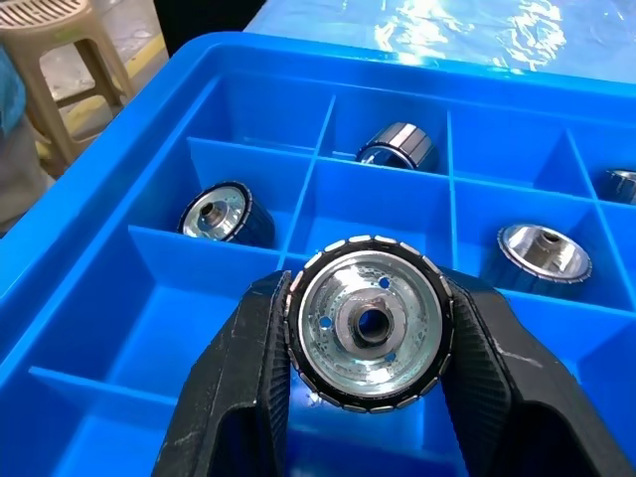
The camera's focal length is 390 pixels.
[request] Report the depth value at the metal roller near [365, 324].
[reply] Its depth is about 3.2 inches.
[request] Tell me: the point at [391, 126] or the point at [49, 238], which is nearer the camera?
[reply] Going with the point at [49, 238].
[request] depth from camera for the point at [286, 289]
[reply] The point at [286, 289] sits about 3.4 inches away.
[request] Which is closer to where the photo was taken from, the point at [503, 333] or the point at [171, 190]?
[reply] The point at [503, 333] is nearer.
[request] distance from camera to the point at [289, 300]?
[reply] Maybe 3.3 inches.
